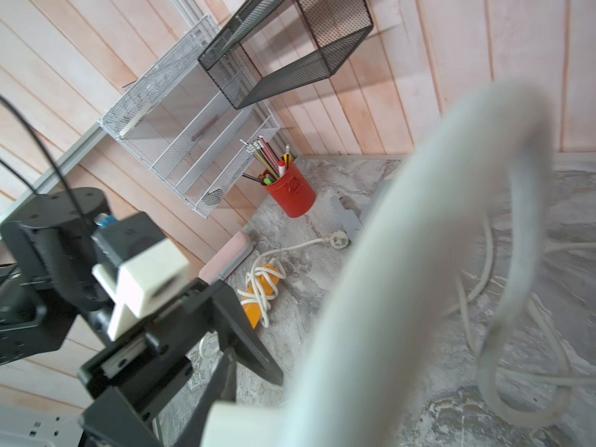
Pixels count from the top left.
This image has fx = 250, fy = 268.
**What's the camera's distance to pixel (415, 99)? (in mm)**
480 mm

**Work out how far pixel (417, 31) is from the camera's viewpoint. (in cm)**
39.7 cm

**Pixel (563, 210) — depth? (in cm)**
34.4 cm

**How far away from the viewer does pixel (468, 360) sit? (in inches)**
12.0 in

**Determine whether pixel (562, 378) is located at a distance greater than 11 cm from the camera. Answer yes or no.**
yes

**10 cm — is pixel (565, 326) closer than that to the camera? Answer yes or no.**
no

